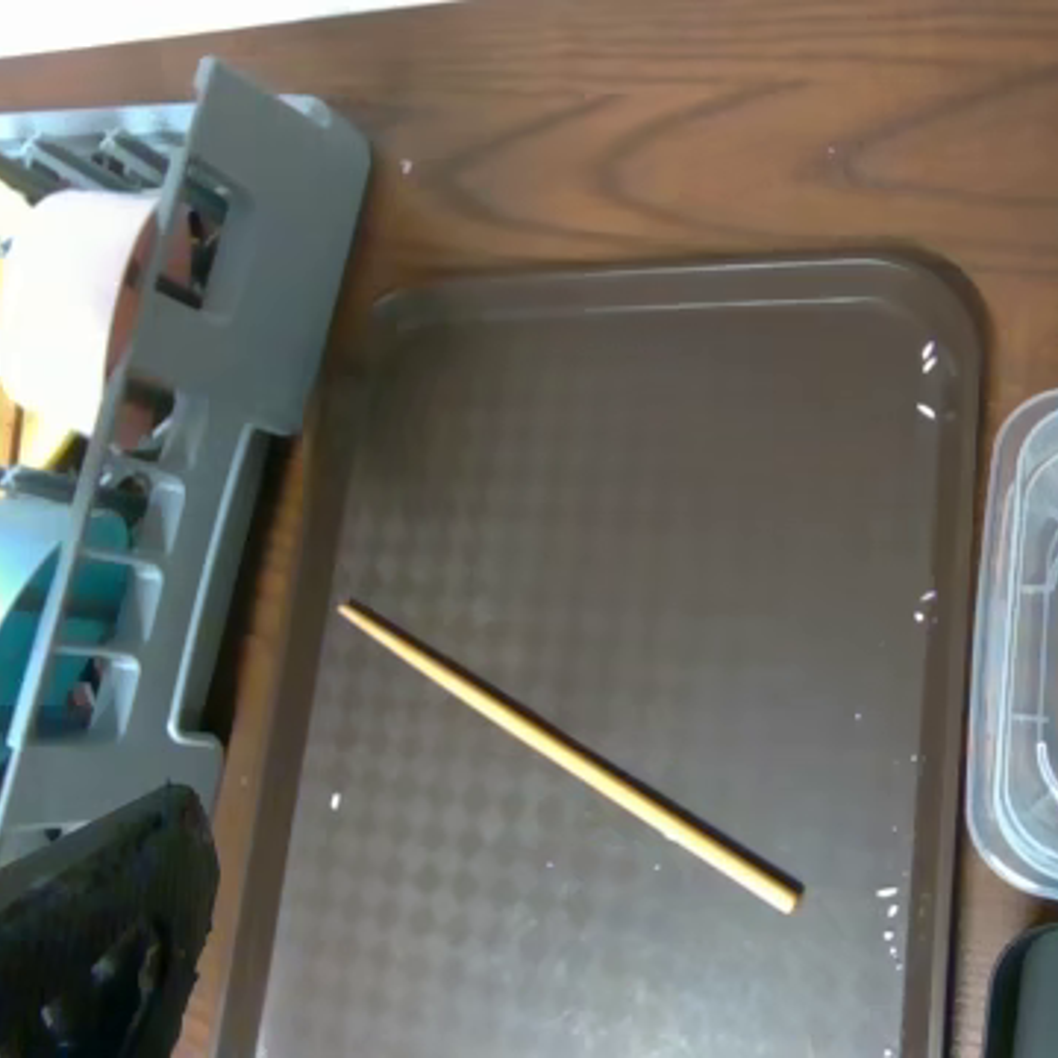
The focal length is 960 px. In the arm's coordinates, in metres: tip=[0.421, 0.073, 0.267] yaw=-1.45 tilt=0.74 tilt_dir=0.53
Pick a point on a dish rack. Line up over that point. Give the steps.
Dish rack: pixel (251, 160)
Spot straight below the gripper: (927, 792)
Error right in the image ≈ -0.272 m
Error up in the image ≈ 0.267 m
Image right, in the arm's axes = (cos(yaw), sin(yaw)) = (cos(-1.45), sin(-1.45)) = (0.121, -0.993)
Image up, in the arm's axes = (-sin(yaw), cos(yaw)) = (0.993, 0.121)
Move = error right × image right + error up × image up = -0.272 × (0.121, -0.993) + 0.267 × (0.993, 0.121) = (0.232, 0.302) m
Target = tip + move = (0.421, 0.073) + (0.232, 0.302) = (0.653, 0.375) m
Distance to move = √(0.232² + 0.302²) = 0.381 m
Lined up to begin with (within 0.02 m)? 0.381 ≥ 0.02, so no
